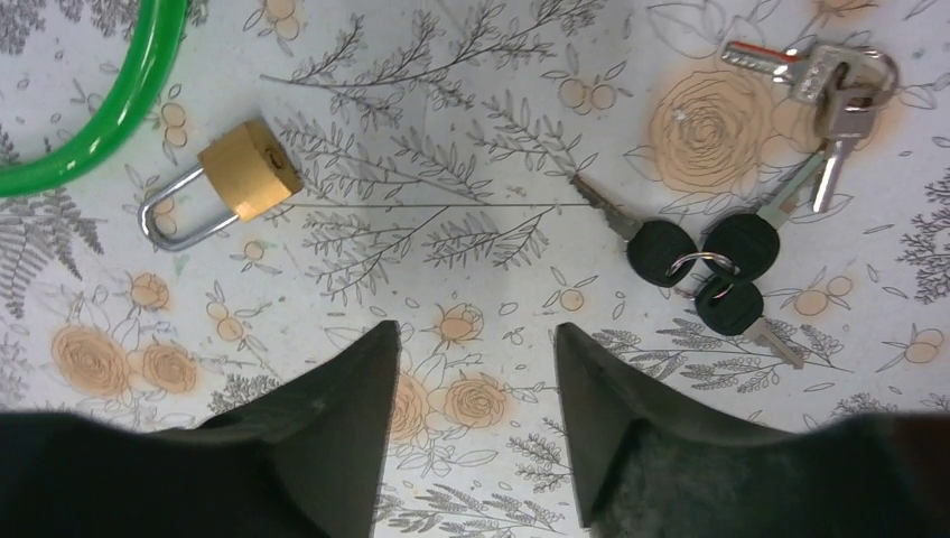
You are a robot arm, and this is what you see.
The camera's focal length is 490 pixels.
the small brass padlock at pixel column 235, row 179 from gripper fingertips:
4.2 inches
left or right the black-headed keys at pixel column 741, row 244:
right
